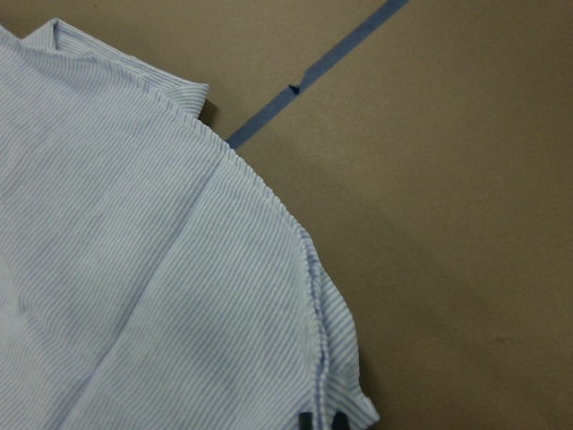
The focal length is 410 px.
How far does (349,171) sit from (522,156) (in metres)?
0.080

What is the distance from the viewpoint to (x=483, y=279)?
17.9 cm

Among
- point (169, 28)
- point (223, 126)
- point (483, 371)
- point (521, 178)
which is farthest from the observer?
point (169, 28)

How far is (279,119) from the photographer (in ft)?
0.774

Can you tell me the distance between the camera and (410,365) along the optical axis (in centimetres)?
17.5

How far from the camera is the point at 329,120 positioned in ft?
0.745

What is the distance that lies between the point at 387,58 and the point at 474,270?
12.5cm

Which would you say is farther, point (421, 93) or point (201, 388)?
point (421, 93)

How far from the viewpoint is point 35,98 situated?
25.0 cm

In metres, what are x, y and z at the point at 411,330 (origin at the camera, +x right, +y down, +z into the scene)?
(0.054, 0.051, 0.180)

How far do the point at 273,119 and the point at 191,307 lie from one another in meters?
0.113

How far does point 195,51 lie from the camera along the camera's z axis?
27.5 centimetres

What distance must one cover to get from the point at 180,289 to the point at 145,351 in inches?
1.27

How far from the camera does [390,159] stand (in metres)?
0.209

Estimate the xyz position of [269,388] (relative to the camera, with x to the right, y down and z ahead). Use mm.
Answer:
(-7, 73, 172)

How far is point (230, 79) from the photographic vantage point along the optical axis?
0.847ft

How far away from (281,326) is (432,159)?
10.8cm

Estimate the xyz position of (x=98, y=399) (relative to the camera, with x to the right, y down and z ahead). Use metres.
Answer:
(-0.088, 0.086, 0.191)

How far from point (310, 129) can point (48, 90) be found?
16.1cm

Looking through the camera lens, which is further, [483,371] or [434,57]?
[434,57]

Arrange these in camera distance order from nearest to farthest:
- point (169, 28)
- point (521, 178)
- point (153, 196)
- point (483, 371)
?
point (483, 371), point (521, 178), point (153, 196), point (169, 28)

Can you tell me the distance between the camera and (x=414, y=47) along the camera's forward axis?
9.02 inches
